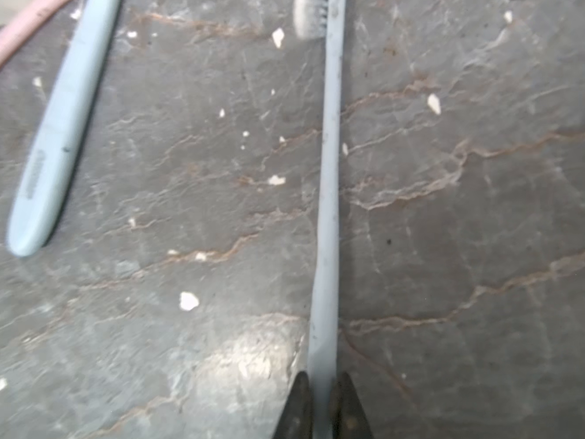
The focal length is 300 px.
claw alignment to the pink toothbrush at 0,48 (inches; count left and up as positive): (5.3, 3.6)
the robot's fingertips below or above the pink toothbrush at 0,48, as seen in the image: below
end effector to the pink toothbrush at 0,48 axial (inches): 2.9
